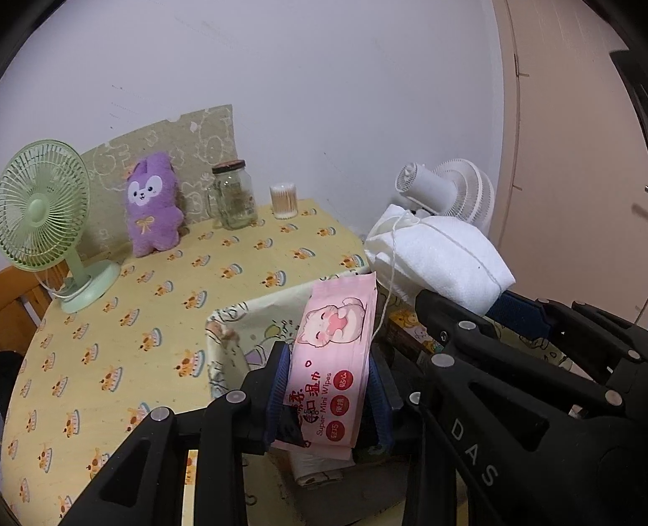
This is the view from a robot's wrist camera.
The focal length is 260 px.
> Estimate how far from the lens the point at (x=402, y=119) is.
676 mm
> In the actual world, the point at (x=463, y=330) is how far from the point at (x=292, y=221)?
479 mm
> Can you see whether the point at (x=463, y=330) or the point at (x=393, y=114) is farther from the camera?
the point at (x=393, y=114)
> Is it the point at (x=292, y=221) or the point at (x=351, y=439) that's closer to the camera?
the point at (x=351, y=439)
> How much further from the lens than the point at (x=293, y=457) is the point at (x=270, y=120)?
436 mm
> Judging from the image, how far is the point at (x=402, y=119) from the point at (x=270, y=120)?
400 mm
